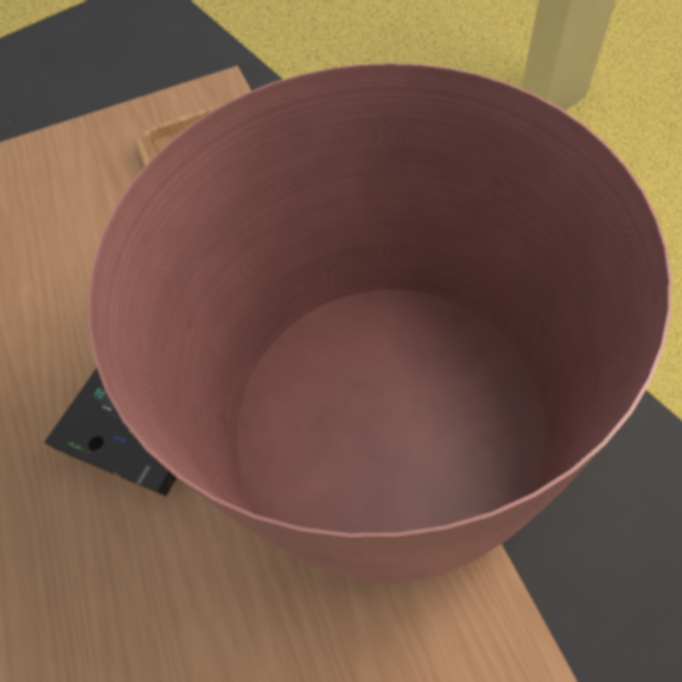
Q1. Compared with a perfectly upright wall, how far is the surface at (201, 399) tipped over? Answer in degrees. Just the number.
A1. 3

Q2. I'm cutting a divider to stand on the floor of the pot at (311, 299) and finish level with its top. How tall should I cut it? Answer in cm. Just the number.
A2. 18.0

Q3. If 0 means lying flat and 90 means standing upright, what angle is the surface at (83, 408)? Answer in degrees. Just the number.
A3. 0

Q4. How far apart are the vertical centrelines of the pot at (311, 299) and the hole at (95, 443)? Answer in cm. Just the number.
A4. 19.0

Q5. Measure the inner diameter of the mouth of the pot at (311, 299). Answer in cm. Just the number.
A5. 21.7

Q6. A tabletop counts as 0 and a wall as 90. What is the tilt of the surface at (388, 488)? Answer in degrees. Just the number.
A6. 0

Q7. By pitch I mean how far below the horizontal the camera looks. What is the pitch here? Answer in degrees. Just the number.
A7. 60

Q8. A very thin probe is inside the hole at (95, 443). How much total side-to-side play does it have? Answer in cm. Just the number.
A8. 1.0

